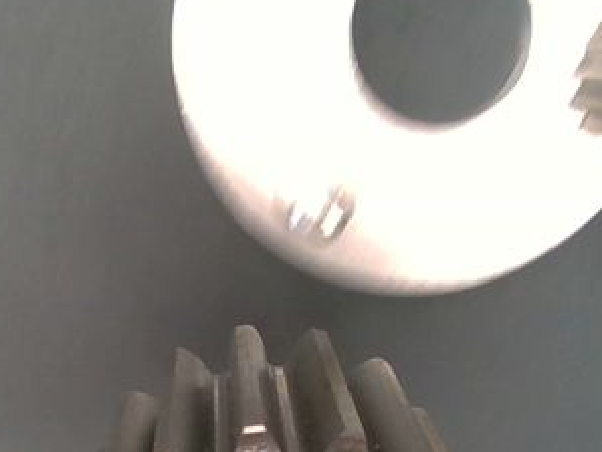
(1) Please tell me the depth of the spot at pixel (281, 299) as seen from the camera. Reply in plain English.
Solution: 23.4cm.
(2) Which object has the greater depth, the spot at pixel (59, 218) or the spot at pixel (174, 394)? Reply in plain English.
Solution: My answer is the spot at pixel (59, 218).
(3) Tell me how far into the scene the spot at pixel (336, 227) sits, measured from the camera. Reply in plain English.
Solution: About 22.8cm from the camera.
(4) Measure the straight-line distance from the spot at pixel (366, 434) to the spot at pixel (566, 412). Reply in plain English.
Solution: Roughly 20.6cm.
